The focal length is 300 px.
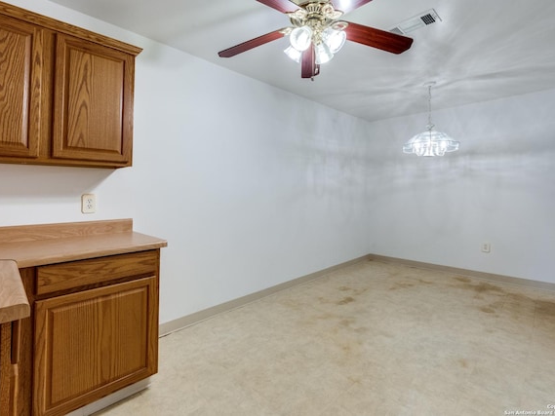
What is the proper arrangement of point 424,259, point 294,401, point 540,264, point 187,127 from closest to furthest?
point 294,401
point 187,127
point 540,264
point 424,259

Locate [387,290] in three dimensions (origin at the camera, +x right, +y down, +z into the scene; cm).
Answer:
(133, 100, 361)

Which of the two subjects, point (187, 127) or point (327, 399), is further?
point (187, 127)

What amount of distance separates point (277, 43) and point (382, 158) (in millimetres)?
3191

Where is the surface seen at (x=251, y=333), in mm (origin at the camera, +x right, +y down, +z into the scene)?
(-224, 1067, 2538)

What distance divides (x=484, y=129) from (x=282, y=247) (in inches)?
126

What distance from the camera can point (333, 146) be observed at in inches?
172

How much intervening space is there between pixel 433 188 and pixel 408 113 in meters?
1.22

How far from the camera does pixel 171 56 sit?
2509 mm

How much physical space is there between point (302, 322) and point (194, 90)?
91.6 inches

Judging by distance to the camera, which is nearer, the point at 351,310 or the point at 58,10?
the point at 58,10

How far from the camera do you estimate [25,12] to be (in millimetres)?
1564

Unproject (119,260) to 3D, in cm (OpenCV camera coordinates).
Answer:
(-87, 29, 165)

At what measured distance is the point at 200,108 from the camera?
272 centimetres

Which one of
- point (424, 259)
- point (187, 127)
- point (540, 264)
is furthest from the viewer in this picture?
point (424, 259)

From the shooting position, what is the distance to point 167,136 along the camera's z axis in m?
2.50

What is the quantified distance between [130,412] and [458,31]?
3328 mm

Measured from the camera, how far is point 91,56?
5.90 feet

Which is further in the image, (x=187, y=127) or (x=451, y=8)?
(x=187, y=127)

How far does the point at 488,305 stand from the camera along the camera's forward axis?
3184 mm

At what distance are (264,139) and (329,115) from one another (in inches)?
55.3

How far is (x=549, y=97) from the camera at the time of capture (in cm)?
363

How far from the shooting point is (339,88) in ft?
11.4
